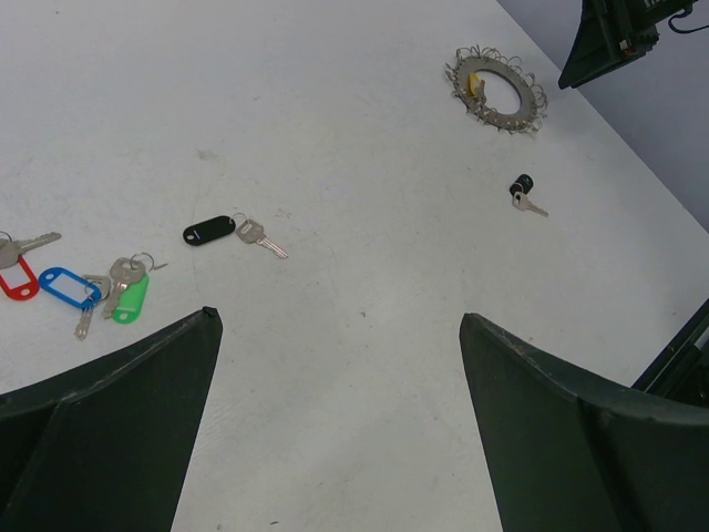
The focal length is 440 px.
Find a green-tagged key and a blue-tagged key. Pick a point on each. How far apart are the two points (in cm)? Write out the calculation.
Green-tagged key: at (126, 313), depth ≈ 34.6 cm
Blue-tagged key: at (62, 283), depth ≈ 33.8 cm
Difference across the image ≈ 5.3 cm
Depth difference = 34.6 - 33.8 = 0.8 cm
Straight-line distance = sqrt(difference across the image^2 + depth difference^2) = sqrt(5.3^2 + 0.8^2) = 5.4 cm
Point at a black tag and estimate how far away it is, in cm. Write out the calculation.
Location: (217, 227)
Opposite edges: (183, 240), (234, 221)
Size in the image = sqrt((234 - 183)^2 + (240 - 221)^2) = 54 px
Real size ≈ 4.8 cm
Distance from the camera = focal length * real size / size in the image = 440 * 4.8 / 54 = 39.1 cm
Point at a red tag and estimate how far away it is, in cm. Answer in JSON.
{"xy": [26, 290], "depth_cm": 32.9}
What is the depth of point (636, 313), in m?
0.533
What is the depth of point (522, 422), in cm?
9.6
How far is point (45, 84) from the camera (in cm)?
41.2
